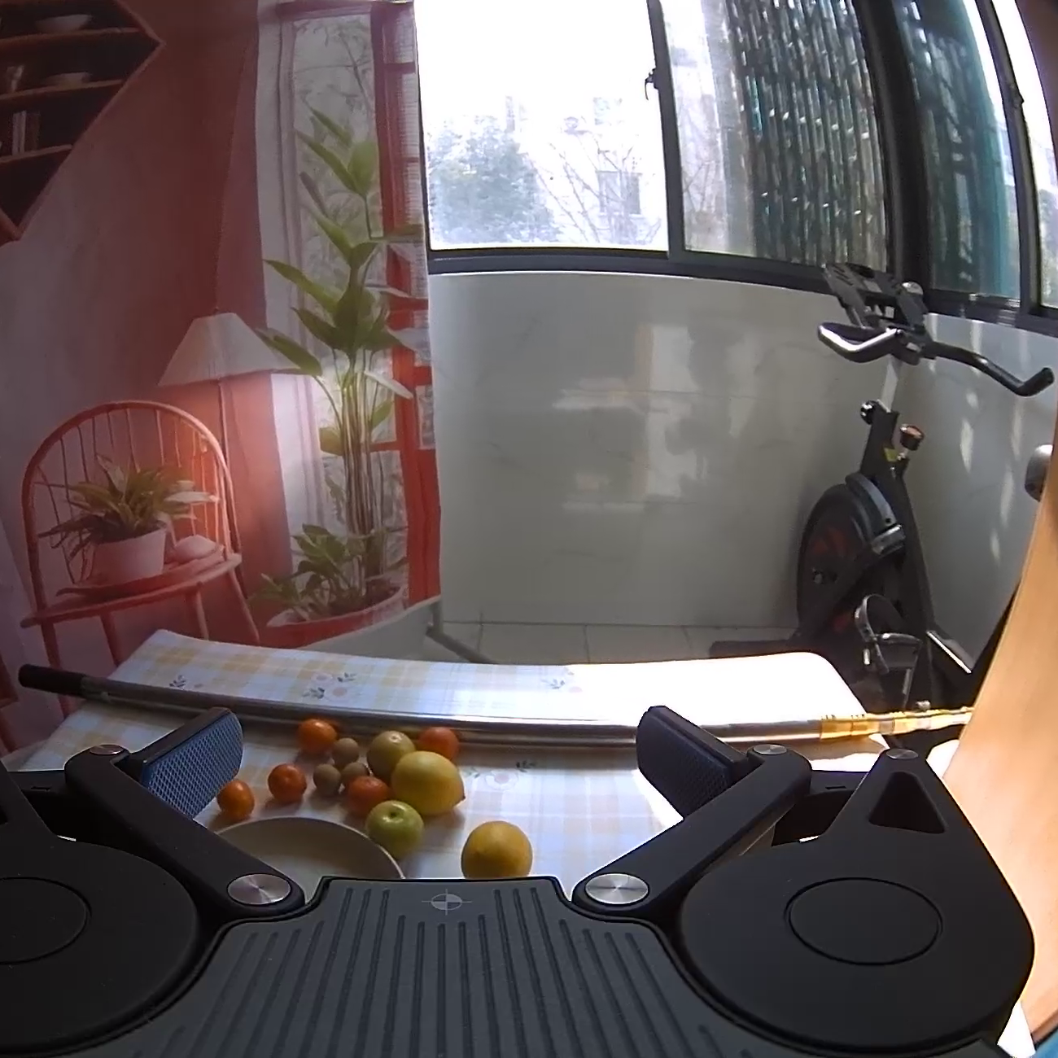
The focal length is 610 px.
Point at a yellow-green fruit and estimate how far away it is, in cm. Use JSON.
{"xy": [424, 780], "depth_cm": 49.0}
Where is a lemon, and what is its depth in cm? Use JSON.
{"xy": [496, 850], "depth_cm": 40.9}
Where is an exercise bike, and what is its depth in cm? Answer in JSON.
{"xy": [894, 618], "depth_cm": 80.1}
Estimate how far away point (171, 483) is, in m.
1.044
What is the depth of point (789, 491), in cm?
146.9
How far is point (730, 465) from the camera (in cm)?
148.0
